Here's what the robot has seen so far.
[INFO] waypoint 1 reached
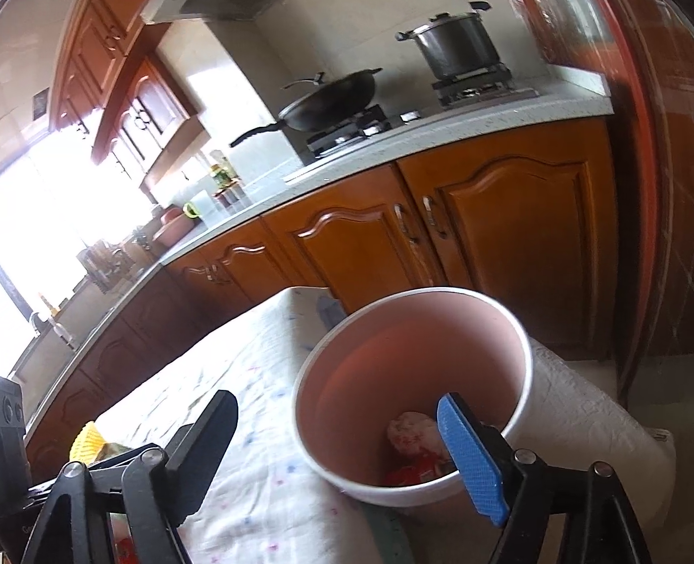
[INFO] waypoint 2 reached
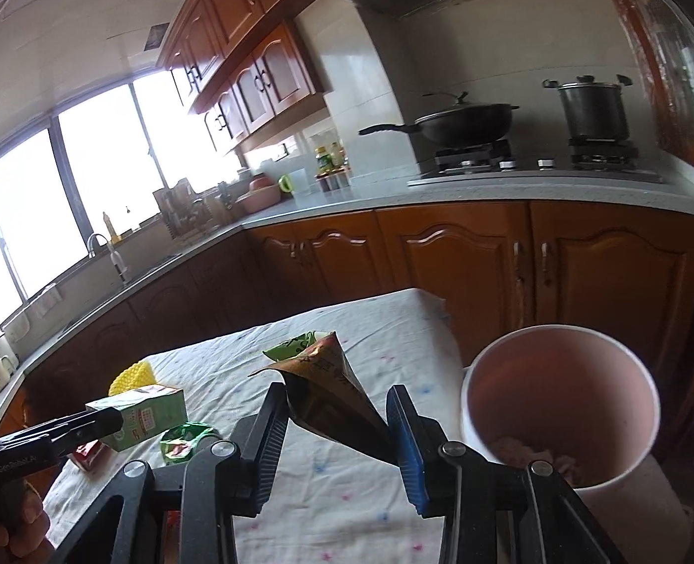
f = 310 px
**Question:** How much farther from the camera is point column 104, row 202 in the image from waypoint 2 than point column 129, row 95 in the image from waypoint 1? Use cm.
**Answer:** 50.6 cm

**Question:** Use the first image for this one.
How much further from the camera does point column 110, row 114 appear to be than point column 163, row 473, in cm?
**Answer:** 101.6 cm

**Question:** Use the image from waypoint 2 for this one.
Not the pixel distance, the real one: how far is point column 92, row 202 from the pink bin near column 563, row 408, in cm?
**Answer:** 240.7 cm

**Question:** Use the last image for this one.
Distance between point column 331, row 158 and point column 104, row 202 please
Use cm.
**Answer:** 153.2 cm

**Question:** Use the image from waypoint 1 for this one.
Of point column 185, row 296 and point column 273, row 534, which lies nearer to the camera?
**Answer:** Point column 273, row 534

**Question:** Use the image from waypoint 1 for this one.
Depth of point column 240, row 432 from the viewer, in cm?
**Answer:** 29.6 cm

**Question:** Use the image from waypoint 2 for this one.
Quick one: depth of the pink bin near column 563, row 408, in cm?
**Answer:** 28.8 cm

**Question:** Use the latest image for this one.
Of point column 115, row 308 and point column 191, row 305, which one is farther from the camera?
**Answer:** Point column 191, row 305

